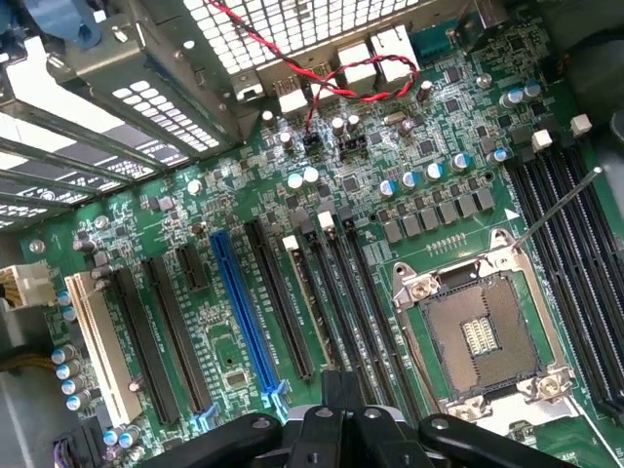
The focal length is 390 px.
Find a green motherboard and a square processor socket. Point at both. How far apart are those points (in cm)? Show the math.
Green motherboard: pixel (202, 229), depth ≈ 21.7 cm
Square processor socket: pixel (486, 351), depth ≈ 20.7 cm
Gap across the image ≈ 17.0 cm
Depth gap = 21.7 - 20.7 = 1.0 cm
Distance = sqrt(gap across the image^2 + depth gap^2) = sqrt(17.0^2 + 1.0^2) = 17.0 cm
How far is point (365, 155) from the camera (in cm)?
21.4
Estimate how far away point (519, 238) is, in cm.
20.7
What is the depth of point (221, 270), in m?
0.207
